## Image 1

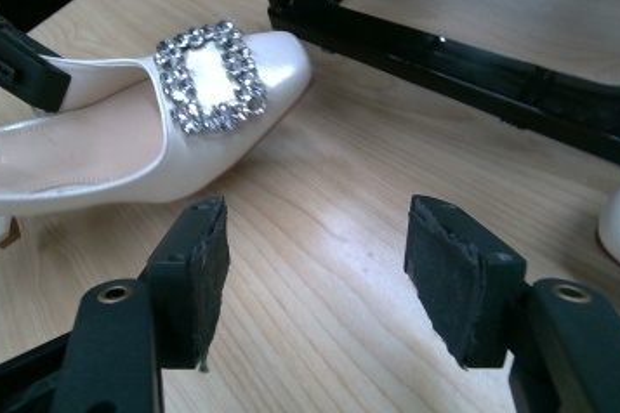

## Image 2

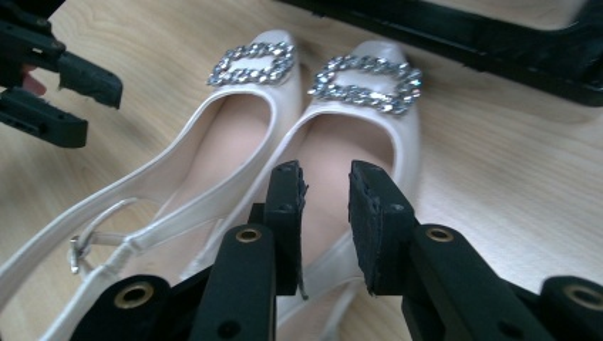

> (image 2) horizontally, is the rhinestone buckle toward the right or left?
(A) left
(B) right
(B) right
